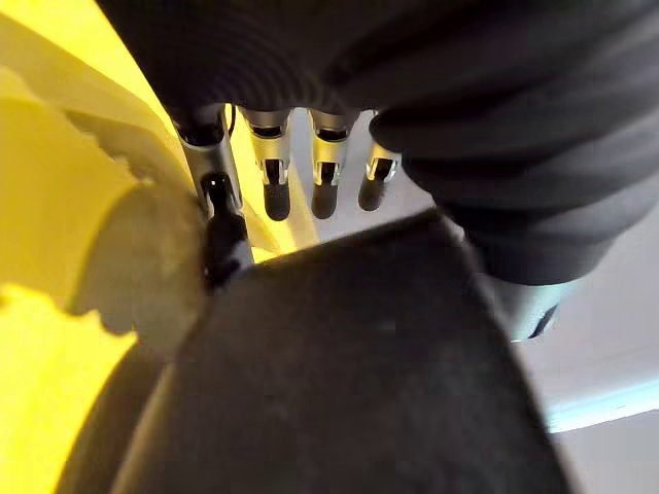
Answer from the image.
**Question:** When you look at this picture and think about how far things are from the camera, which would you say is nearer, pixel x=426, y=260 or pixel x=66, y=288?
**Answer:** pixel x=426, y=260

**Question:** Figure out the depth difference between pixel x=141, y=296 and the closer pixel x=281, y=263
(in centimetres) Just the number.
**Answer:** 4.0

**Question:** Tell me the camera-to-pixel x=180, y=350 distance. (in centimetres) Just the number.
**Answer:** 6.5

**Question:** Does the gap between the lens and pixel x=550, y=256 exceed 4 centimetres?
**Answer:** Yes.

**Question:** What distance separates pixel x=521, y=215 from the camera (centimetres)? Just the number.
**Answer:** 6.8

